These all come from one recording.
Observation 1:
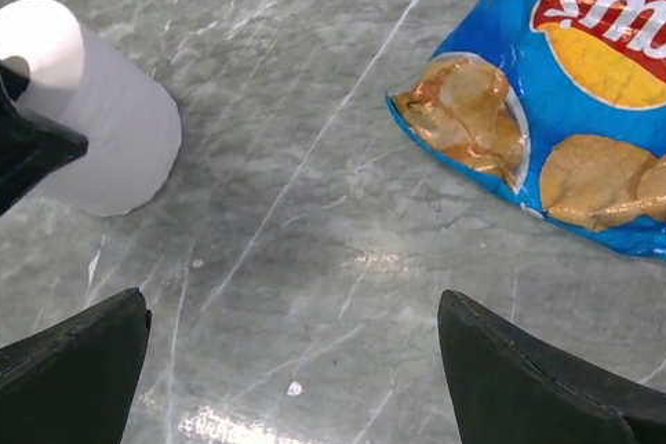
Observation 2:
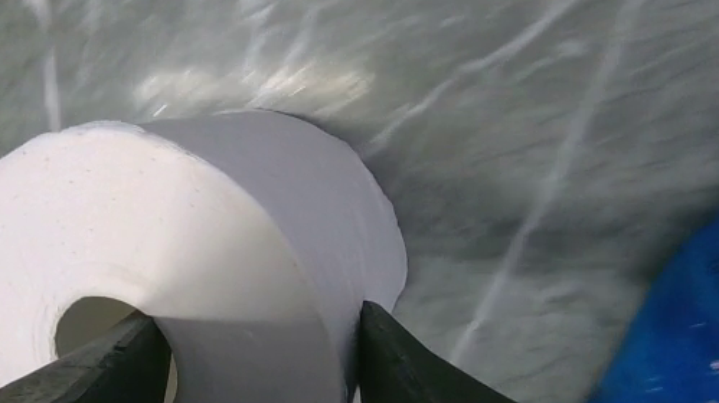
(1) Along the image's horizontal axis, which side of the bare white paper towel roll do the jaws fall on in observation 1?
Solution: right
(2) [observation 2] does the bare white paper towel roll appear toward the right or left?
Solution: left
